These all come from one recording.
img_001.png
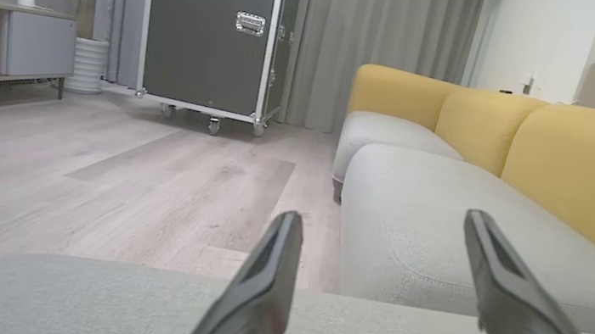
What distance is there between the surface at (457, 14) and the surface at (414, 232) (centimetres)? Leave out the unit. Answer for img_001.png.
326
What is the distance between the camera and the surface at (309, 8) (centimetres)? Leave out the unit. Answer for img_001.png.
351
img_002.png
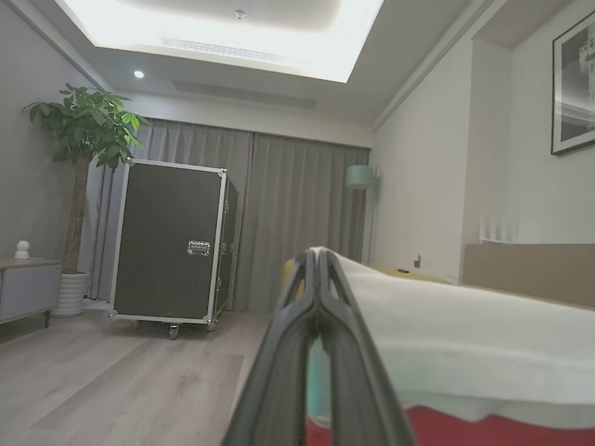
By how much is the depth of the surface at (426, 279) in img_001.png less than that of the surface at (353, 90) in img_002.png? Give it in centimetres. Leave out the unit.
245
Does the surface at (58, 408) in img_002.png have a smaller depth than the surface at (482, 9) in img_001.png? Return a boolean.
true
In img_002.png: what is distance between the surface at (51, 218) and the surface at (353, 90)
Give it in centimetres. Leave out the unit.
298
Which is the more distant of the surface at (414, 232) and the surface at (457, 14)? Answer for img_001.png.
surface at (457, 14)
